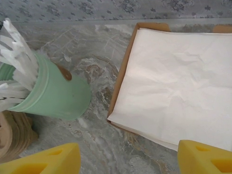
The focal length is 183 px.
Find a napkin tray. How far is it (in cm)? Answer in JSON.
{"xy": [186, 85], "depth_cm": 31.4}
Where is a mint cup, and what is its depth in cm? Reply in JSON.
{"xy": [47, 91], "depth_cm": 30.3}
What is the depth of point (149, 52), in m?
0.357
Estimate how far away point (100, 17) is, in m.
0.501
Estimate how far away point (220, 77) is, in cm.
29.9
